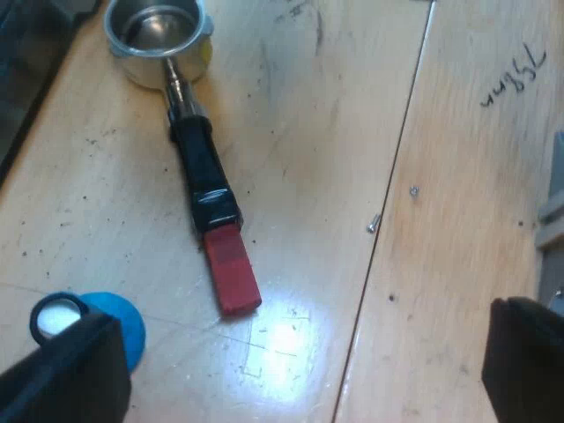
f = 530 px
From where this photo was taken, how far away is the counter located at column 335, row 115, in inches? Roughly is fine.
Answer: 14 inches
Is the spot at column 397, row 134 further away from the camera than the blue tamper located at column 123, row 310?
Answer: Yes
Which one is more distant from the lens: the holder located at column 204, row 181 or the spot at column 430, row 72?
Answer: The spot at column 430, row 72
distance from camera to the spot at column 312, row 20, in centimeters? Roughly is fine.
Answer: 38 centimeters
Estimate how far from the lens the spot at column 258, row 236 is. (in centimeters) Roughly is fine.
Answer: 32 centimeters
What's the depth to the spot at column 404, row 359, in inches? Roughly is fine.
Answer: 12 inches
